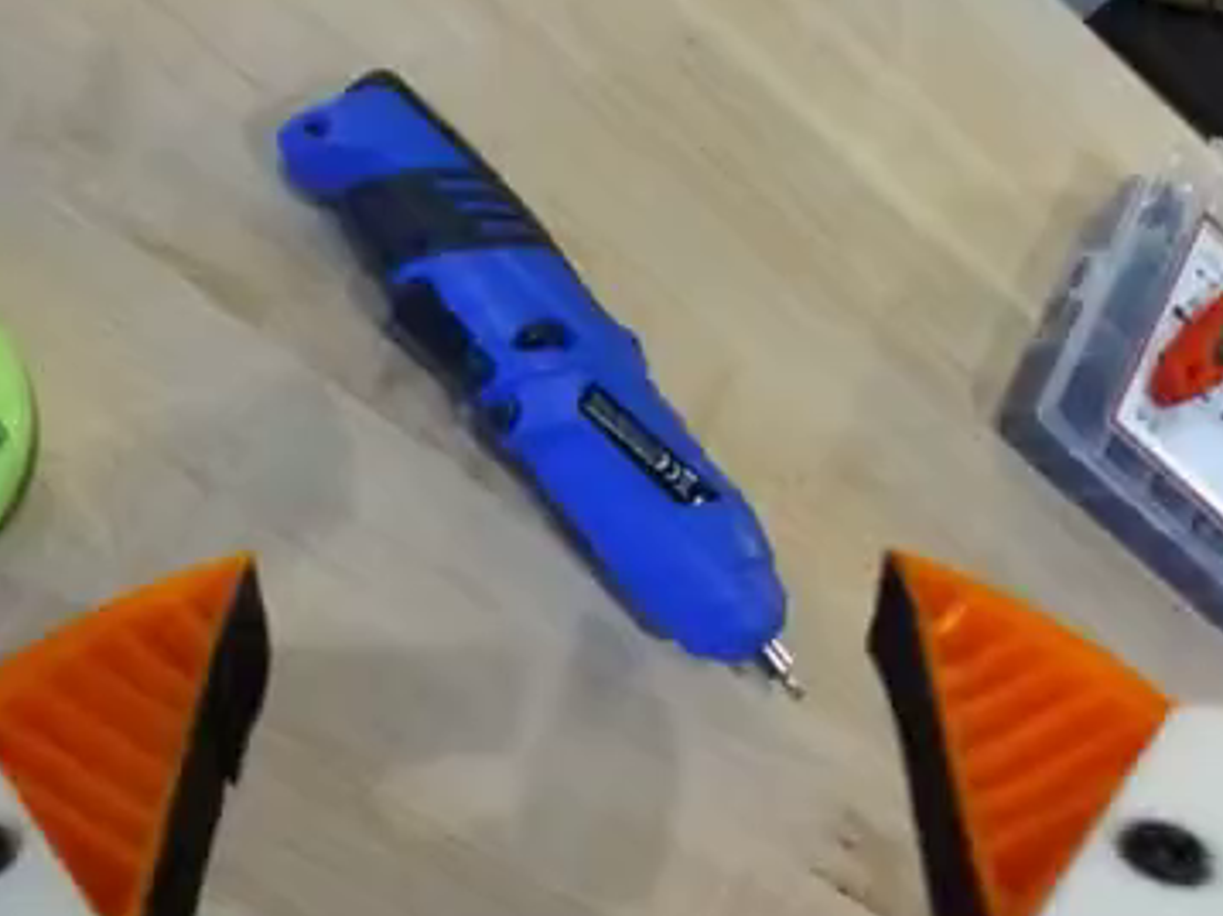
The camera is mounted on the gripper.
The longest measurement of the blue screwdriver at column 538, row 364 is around 22.1 centimetres.
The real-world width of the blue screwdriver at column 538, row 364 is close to 5.2 centimetres.
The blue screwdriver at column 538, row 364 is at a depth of 35.2 centimetres.
